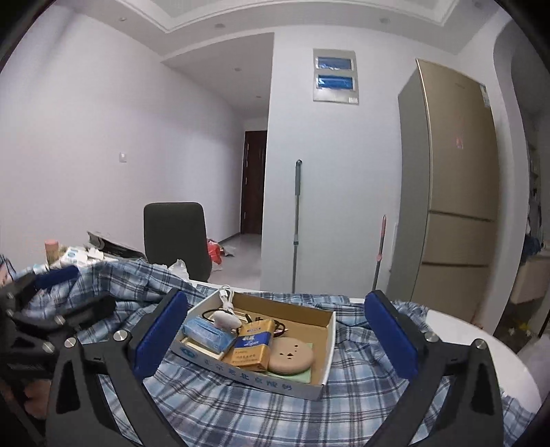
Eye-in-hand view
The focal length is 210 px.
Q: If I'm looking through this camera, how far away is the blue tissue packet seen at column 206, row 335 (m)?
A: 0.289
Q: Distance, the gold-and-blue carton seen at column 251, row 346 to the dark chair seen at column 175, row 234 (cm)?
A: 95.5
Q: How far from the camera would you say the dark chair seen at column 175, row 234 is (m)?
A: 1.066
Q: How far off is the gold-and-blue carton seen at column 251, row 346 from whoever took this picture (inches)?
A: 10.5
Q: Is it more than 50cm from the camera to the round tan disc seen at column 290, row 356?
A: no
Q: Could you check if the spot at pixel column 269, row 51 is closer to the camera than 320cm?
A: yes
